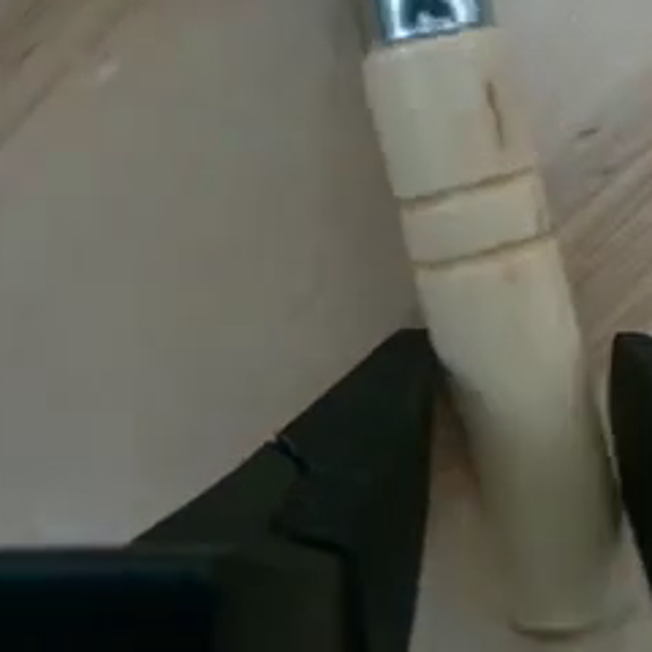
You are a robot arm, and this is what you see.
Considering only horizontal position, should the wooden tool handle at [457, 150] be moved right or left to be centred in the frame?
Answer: left
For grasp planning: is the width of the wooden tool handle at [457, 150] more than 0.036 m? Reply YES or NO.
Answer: NO.
